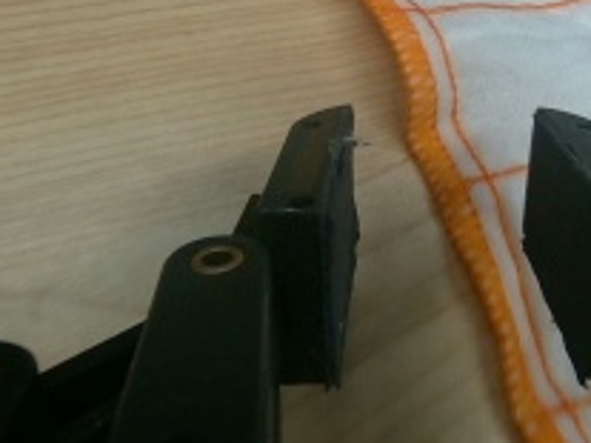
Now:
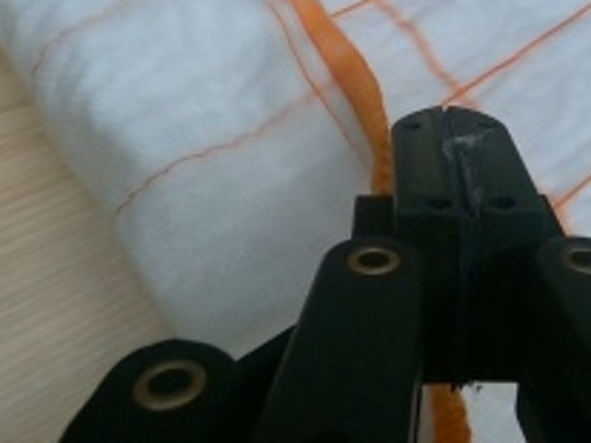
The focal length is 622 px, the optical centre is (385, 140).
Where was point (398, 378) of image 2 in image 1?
on the gripper
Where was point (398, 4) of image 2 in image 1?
out of view
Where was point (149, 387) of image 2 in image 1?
on the gripper
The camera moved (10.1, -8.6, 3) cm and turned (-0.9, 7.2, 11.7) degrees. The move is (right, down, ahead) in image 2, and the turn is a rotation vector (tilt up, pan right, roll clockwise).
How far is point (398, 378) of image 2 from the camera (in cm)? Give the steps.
Same point in image 1: it moves with the camera, so can't triangulate
Depth by eye ≈ 5.5 cm
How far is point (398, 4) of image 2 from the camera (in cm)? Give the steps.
Same point in image 1: out of view, so can't triangulate
Depth by eye ≈ 20.2 cm
